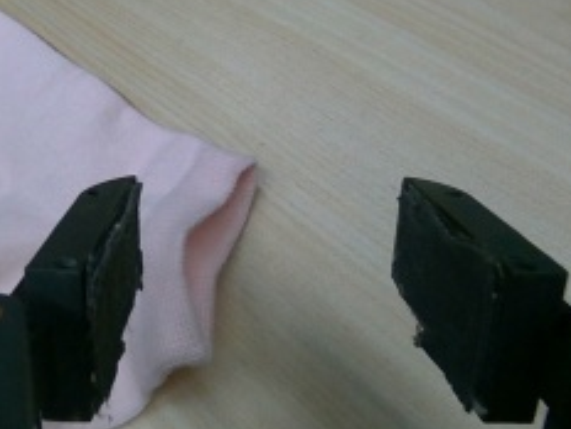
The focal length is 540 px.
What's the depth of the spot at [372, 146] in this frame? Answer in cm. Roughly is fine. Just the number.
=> 16
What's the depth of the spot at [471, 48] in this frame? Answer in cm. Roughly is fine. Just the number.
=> 17
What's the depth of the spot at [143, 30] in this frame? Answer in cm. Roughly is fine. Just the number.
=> 19
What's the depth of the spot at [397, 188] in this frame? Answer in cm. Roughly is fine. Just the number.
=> 16
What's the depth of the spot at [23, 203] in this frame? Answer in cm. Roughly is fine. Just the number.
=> 17
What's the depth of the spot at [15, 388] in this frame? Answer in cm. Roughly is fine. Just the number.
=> 5
